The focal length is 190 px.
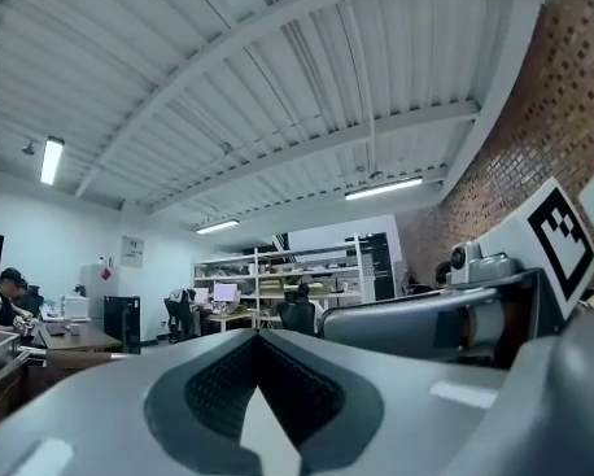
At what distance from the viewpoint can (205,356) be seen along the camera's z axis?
7.0cm

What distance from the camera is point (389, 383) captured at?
0.191 feet

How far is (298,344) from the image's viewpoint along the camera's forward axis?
8.9 centimetres

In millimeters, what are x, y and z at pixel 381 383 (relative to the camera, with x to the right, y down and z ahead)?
(31, 49, 59)

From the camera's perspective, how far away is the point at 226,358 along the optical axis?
7.5 cm

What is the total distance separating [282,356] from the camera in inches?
3.36

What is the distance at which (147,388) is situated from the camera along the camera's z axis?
4.4 centimetres

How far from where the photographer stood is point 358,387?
0.058m

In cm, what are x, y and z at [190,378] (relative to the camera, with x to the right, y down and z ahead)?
(-3.5, 5.1, 5.5)

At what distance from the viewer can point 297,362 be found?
7.6 centimetres

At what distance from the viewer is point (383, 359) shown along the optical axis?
0.073m
